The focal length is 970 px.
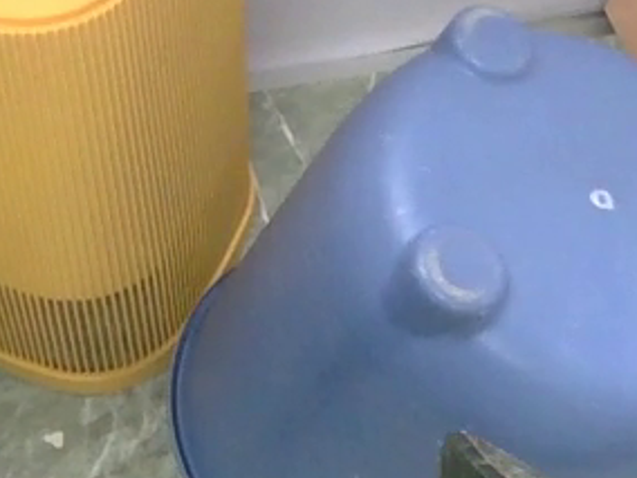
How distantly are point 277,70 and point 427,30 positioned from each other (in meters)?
0.136

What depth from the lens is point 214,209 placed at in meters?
0.642

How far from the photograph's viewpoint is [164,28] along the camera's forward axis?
47.4cm

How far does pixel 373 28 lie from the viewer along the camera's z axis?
83.9 centimetres

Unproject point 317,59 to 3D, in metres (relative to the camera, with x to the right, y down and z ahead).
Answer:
(-0.004, -0.149, 0.838)

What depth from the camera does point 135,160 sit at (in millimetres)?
509

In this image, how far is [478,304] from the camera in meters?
0.307

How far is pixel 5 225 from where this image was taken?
20.34 inches

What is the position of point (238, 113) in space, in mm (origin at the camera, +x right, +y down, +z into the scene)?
(-53, -81, 638)

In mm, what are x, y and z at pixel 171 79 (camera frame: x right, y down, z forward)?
(-77, -81, 501)

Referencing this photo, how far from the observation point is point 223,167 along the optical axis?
24.69 inches

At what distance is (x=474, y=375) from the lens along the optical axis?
31.6 centimetres

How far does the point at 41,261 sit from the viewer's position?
1.763 feet
